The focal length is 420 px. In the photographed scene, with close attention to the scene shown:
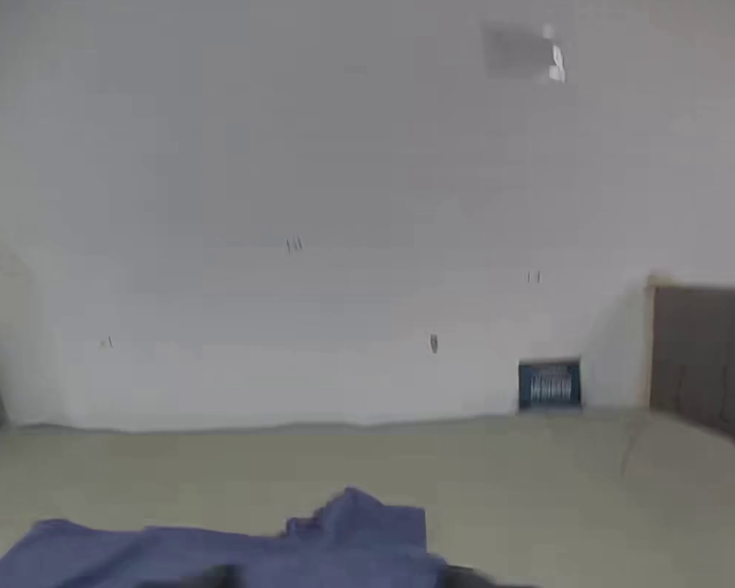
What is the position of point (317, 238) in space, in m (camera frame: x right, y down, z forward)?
(-0.126, -0.144, 1.074)

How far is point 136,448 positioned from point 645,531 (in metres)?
1.054

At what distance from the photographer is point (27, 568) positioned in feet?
1.127

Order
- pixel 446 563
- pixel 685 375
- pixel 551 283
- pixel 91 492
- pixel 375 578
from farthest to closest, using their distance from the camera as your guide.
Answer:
pixel 551 283 → pixel 685 375 → pixel 91 492 → pixel 446 563 → pixel 375 578

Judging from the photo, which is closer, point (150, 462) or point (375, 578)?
point (375, 578)

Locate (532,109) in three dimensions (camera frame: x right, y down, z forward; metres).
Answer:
(0.439, -0.515, 1.026)

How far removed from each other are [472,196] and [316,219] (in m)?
0.399

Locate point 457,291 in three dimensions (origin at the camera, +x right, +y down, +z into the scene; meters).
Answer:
(0.226, -0.012, 1.049)

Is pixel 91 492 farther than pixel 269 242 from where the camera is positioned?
No

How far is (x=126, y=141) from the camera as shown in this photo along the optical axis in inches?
44.07

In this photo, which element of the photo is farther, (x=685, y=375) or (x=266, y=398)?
(x=266, y=398)

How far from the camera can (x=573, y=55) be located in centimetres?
101.2

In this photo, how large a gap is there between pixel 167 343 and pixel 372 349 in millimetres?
590

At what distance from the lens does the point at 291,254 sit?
108.0 centimetres

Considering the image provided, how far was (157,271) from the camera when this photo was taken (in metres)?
1.111

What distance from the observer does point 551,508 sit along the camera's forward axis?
493 mm

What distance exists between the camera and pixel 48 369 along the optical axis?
114.9 cm

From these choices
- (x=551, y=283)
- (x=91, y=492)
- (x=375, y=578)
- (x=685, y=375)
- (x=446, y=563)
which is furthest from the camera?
(x=551, y=283)

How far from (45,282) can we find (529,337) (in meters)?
1.519

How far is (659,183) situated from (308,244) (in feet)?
3.274

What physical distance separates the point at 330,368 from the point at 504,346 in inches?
17.86

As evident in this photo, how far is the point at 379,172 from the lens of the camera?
1062mm

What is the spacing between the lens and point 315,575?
0.371 meters
